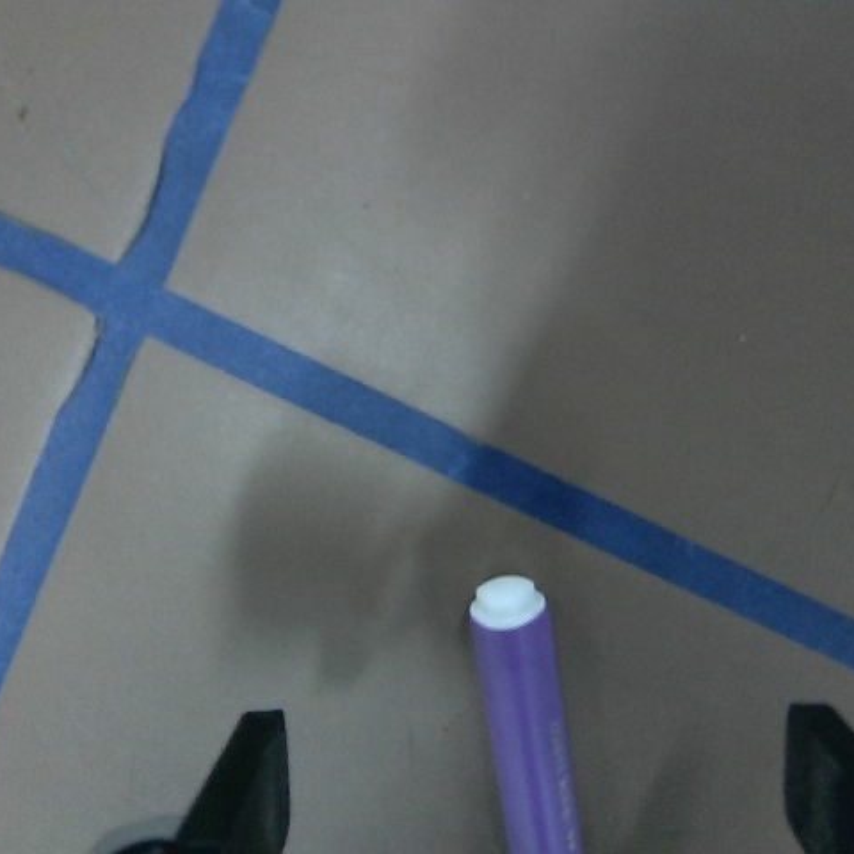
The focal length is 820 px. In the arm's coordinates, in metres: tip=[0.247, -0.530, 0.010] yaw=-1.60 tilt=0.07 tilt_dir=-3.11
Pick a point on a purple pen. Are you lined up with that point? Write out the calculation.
Purple pen: pixel (511, 630)
Spot straight below the gripper: (530, 723)
Error right in the image ≈ -0.004 m
Error up in the image ≈ 0.020 m
Image right, in the arm's axes = (cos(yaw), sin(yaw)) = (cos(-1.60), sin(-1.60)) = (-0.029, -1.000)
Image up, in the arm's axes = (-sin(yaw), cos(yaw)) = (1.000, -0.029)
Move = error right × image right + error up × image up = -0.004 × (-0.029, -1.000) + 0.020 × (1.000, -0.029) = (0.020, 0.003) m
New position = tip + move = (0.247, -0.530) + (0.020, 0.003) = (0.267, -0.527) m
Distance to move = √(0.020² + 0.003²) = 0.02022 m
Lined up (within 0.02 m)? 0.02022 ≥ 0.02, so no
